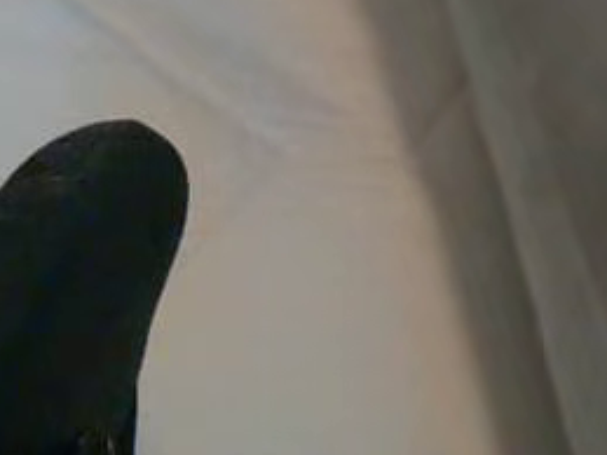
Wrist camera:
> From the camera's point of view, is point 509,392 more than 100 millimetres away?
Yes
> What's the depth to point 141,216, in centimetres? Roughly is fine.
9 centimetres
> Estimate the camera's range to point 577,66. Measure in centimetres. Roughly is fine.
20 centimetres
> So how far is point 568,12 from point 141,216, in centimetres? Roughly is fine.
15 centimetres
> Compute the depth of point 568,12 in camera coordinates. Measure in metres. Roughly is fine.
0.21 metres
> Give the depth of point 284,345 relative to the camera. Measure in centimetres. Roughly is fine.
24 centimetres
